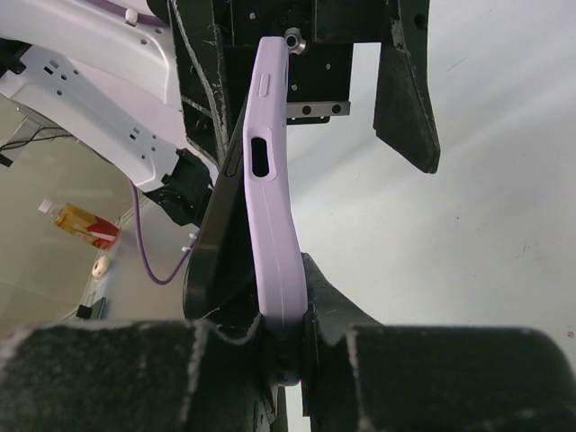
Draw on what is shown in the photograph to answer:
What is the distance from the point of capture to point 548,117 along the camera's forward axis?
0.320 meters

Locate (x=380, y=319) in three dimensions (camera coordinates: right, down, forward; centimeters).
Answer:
(8.2, 9.5, 32.7)

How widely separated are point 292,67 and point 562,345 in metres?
0.253

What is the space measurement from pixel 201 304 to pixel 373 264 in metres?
0.283

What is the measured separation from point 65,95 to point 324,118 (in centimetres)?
30.8

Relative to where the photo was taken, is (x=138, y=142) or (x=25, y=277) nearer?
(x=138, y=142)

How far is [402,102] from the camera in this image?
0.616 feet

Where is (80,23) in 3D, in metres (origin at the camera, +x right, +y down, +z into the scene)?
(-0.176, -0.162, 0.289)

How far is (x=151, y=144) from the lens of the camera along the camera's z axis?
0.455 metres

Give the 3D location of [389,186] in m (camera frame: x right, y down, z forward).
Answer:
(0.111, -0.036, 0.404)

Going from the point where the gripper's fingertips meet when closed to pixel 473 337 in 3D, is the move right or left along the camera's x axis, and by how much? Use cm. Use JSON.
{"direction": "right", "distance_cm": 1.9}

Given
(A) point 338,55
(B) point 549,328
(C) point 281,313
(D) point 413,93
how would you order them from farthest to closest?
(B) point 549,328, (A) point 338,55, (D) point 413,93, (C) point 281,313

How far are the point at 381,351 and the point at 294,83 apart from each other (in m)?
0.213

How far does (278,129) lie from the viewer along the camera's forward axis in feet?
0.406

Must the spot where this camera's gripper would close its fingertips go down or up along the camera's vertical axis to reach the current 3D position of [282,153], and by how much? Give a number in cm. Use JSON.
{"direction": "up", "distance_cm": 3.8}

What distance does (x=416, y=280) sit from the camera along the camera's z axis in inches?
12.71

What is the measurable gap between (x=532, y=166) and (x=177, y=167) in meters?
0.409

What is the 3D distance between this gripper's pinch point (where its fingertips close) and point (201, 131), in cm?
9.3

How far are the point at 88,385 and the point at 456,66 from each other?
19.86 inches

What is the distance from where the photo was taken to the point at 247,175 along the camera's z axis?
4.38 inches

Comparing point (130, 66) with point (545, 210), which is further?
point (130, 66)

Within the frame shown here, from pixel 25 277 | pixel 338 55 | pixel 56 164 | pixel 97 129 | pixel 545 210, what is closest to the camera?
pixel 338 55

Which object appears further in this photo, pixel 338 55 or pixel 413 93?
pixel 338 55

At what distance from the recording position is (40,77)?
0.357 m

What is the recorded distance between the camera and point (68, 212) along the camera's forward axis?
2.790 ft

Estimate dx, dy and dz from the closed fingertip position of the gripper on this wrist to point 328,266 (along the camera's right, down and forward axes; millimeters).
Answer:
(42, 39, 252)

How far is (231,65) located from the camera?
0.202 metres
